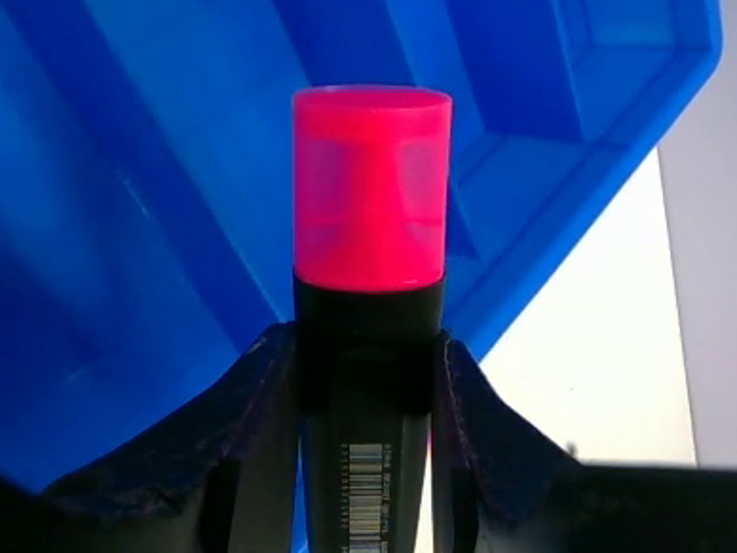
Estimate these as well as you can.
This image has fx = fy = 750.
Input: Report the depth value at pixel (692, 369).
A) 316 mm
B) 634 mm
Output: B
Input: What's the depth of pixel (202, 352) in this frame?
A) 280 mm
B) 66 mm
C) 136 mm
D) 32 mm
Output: A
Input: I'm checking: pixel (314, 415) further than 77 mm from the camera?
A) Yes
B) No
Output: A
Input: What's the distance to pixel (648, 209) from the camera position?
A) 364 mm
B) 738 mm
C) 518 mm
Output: C
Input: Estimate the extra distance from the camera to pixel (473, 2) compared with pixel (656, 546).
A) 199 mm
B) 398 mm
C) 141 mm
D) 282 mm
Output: D
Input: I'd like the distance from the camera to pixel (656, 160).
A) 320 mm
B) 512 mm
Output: B
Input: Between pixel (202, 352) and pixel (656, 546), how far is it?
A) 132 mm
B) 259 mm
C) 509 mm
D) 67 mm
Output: B
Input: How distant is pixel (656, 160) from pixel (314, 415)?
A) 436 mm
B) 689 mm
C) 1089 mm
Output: A
